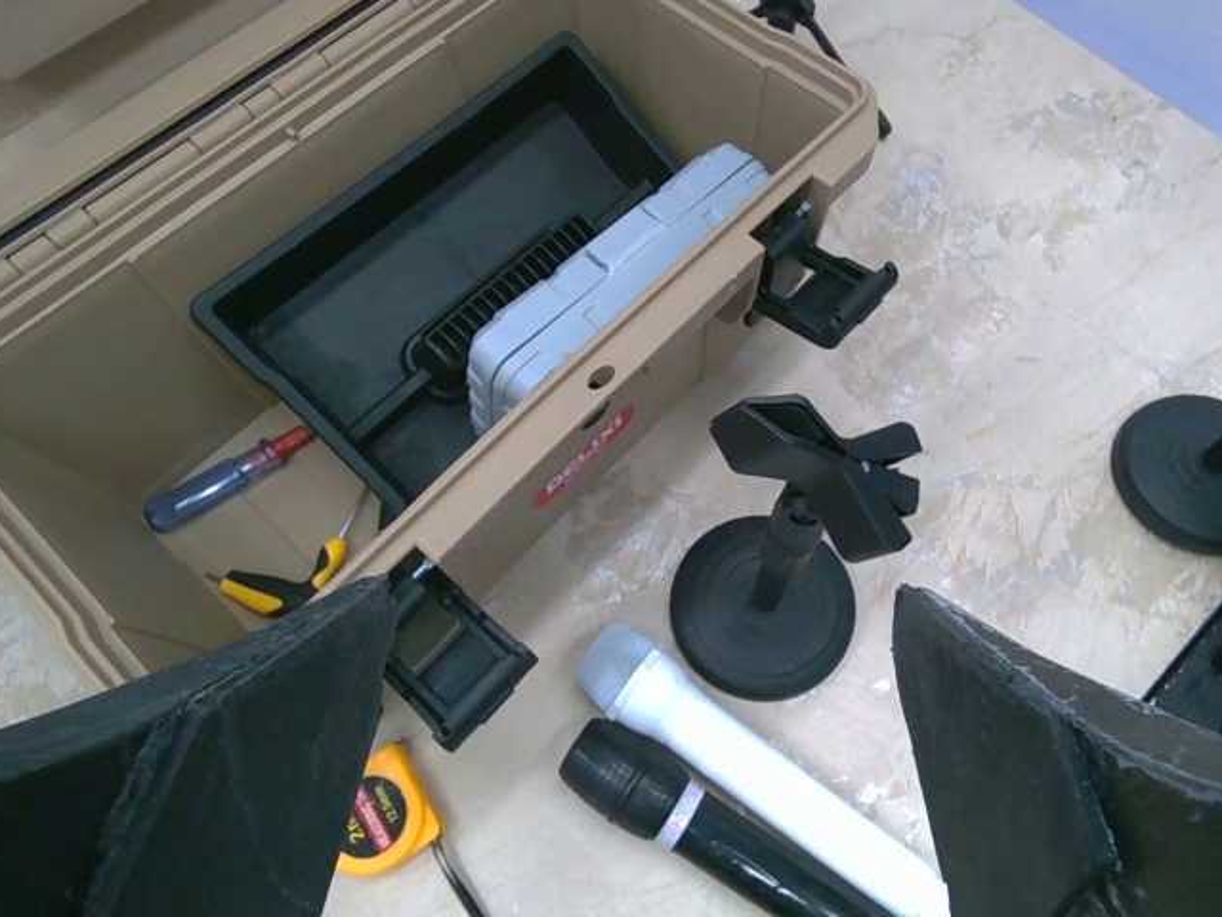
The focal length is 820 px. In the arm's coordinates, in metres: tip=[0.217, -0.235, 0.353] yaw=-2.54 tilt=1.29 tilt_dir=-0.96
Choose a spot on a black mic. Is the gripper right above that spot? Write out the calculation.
Black mic: pixel (623, 772)
Going straight down, the gripper lands at: (676, 768)
Error right in the image ≈ -0.027 m
Error up in the image ≈ -0.004 m
Image right, in the arm's axes = (cos(yaw), sin(yaw)) = (cos(-2.54), sin(-2.54)) = (-0.824, -0.566)
Image up, in the arm's axes = (-sin(yaw), cos(yaw)) = (0.566, -0.824)
Move = error right × image right + error up × image up = -0.027 × (-0.824, -0.566) + (-0.004) × (0.566, -0.824) = (0.020, 0.019) m
Goal = tip + move = (0.217, -0.235) + (0.020, 0.019) = (0.237, -0.216) m
Distance to move = √(0.020² + 0.019²) = 0.028 m
Lined up (within 0.02 m)? 0.028 ≥ 0.02, so no
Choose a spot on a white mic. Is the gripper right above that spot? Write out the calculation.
White mic: pixel (638, 686)
Going straight down, the gripper lands at: (676, 768)
Error right in the image ≈ -0.019 m
Error up in the image ≈ 0.039 m
Image right, in the arm's axes = (cos(yaw), sin(yaw)) = (cos(-2.54), sin(-2.54)) = (-0.824, -0.566)
Image up, in the arm's axes = (-sin(yaw), cos(yaw)) = (0.566, -0.824)
Move = error right × image right + error up × image up = -0.019 × (-0.824, -0.566) + 0.039 × (0.566, -0.824) = (0.038, -0.021) m
Goal = tip + move = (0.217, -0.235) + (0.038, -0.021) = (0.255, -0.256) m
Distance to move = √(0.038² + (-0.021)²) = 0.043 m
Lined up (within 0.02 m)? 0.043 ≥ 0.02, so no
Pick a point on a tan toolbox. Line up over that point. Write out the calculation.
Tan toolbox: pixel (60, 396)
Going straight down, the gripper lands at: (676, 768)
Error right in the image ≈ -0.306 m
Error up in the image ≈ 0.162 m
Image right, in the arm's axes = (cos(yaw), sin(yaw)) = (cos(-2.54), sin(-2.54)) = (-0.824, -0.566)
Image up, in the arm's axes = (-sin(yaw), cos(yaw)) = (0.566, -0.824)
Move = error right × image right + error up × image up = -0.306 × (-0.824, -0.566) + 0.162 × (0.566, -0.824) = (0.344, 0.040) m
Goal = tip + move = (0.217, -0.235) + (0.344, 0.040) = (0.561, -0.195) m
Distance to move = √(0.344² + 0.040²) = 0.346 m
Lined up already (within 0.02 m)? 0.346 ≥ 0.02, so no
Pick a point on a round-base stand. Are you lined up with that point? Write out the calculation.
Round-base stand: pixel (762, 654)
Going straight down, the gripper lands at: (676, 768)
Error right in the image ≈ 0.048 m
Error up in the image ≈ 0.063 m
Image right, in the arm's axes = (cos(yaw), sin(yaw)) = (cos(-2.54), sin(-2.54)) = (-0.824, -0.566)
Image up, in the arm's axes = (-sin(yaw), cos(yaw)) = (0.566, -0.824)
Move = error right × image right + error up × image up = 0.048 × (-0.824, -0.566) + 0.063 × (0.566, -0.824) = (-0.004, -0.079) m
Goal = tip + move = (0.217, -0.235) + (-0.004, -0.079) = (0.213, -0.314) m
Distance to move = √((-0.004)² + (-0.079)²) = 0.079 m
Lined up (within 0.02 m)? 0.079 ≥ 0.02, so no
